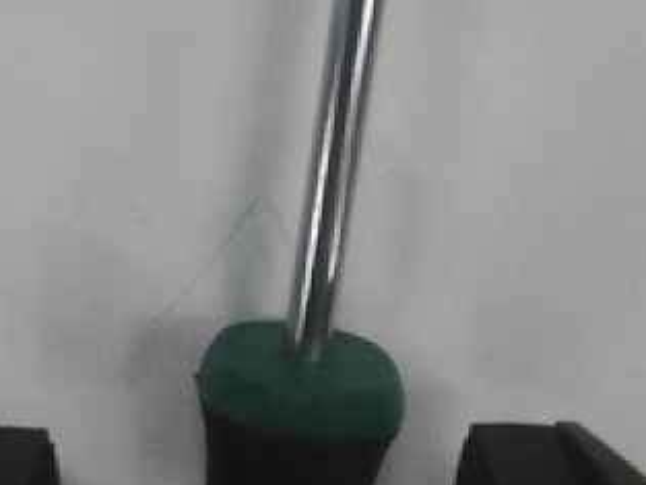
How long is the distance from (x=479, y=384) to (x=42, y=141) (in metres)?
0.07

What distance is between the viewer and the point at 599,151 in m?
0.14

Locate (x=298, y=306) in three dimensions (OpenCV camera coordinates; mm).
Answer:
(-3, 8, 135)

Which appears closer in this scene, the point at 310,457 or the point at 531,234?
the point at 310,457

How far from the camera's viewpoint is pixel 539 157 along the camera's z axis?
14.1 centimetres

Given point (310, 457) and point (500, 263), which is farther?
point (500, 263)

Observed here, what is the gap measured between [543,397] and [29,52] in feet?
0.28

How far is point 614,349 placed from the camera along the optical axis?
14.9 centimetres

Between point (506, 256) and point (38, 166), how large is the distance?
0.215ft

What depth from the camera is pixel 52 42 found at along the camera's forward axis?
133 mm

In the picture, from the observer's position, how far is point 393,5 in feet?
0.44

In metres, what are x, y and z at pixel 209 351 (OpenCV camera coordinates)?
(-0.014, 0.014, 0.129)

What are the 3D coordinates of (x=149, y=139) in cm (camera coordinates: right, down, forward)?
(-2.3, -1.4, 13.7)

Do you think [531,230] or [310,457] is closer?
[310,457]

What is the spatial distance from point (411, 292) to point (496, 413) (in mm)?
22

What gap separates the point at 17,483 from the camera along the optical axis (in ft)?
0.33

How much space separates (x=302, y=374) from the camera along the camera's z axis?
128mm

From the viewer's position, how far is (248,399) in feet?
0.40

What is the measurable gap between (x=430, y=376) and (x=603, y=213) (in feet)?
0.11

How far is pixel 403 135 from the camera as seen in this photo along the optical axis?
13.9 cm

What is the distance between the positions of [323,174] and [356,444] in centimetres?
3.4
